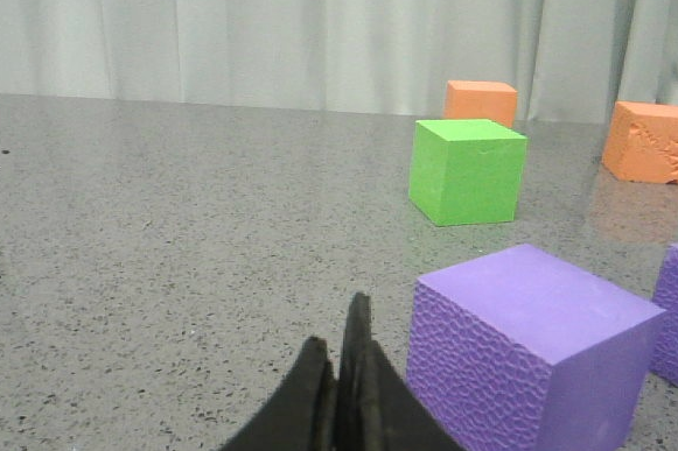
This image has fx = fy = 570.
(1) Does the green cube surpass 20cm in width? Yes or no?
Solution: No.
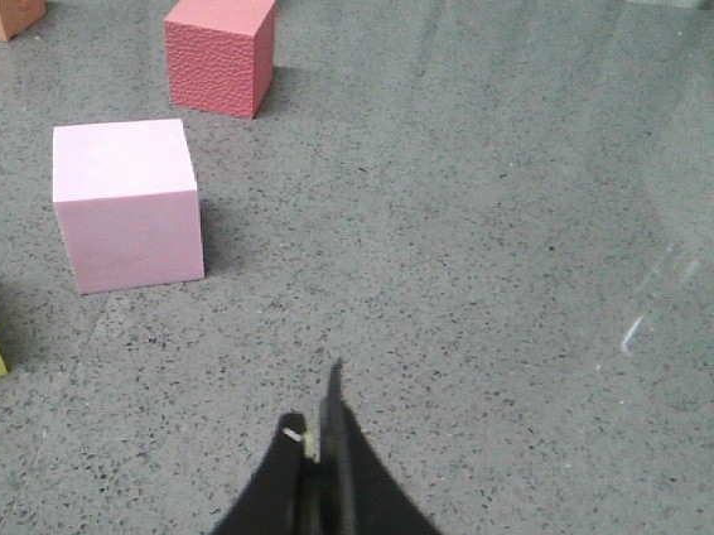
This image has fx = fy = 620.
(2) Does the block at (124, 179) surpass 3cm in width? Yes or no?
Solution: Yes.
